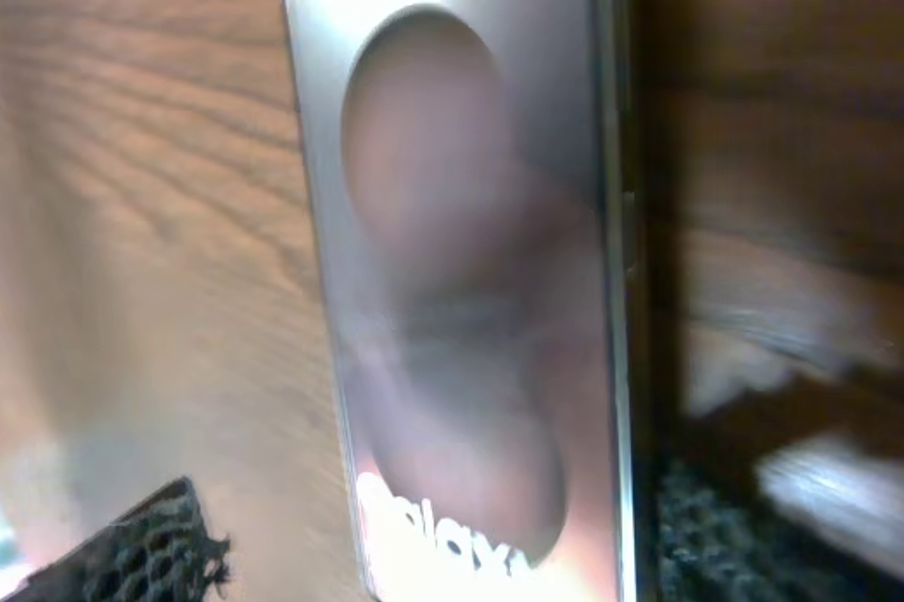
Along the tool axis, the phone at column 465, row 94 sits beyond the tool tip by 21 mm.
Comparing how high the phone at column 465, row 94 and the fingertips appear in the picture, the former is higher.
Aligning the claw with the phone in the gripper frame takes 9 mm to the right and 65 mm up.
